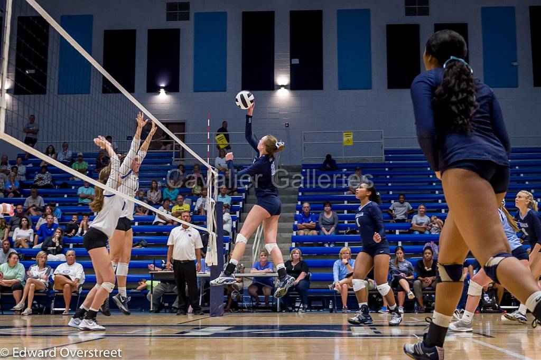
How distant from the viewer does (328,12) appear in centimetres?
2147

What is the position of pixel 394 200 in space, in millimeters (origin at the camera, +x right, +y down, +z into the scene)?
(4136, 694, 17266)

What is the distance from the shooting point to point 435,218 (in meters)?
14.8

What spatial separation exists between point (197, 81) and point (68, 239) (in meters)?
9.44

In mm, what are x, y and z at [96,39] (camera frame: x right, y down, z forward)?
(-7310, -5930, 21875)

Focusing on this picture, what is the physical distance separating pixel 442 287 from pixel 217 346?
2.38m

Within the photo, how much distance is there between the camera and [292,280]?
7.19 m

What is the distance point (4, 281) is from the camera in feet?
40.5

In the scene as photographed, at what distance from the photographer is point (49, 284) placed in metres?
12.5

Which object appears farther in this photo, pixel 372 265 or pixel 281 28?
pixel 281 28

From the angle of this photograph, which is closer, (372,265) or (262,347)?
(262,347)

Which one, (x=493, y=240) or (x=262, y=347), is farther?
(x=262, y=347)

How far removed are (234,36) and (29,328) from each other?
16327 millimetres

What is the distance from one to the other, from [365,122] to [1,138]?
18.0m

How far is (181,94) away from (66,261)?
10.6 metres

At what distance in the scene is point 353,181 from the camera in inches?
703

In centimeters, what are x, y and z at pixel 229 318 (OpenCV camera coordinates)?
(-75, 255, 955)

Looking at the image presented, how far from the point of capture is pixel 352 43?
21188 mm

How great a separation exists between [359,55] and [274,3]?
4.12 meters

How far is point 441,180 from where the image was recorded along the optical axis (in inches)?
124

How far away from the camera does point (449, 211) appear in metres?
3.24

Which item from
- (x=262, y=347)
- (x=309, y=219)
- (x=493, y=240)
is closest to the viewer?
(x=493, y=240)

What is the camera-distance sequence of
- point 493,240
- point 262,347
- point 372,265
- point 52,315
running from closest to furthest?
point 493,240
point 262,347
point 372,265
point 52,315
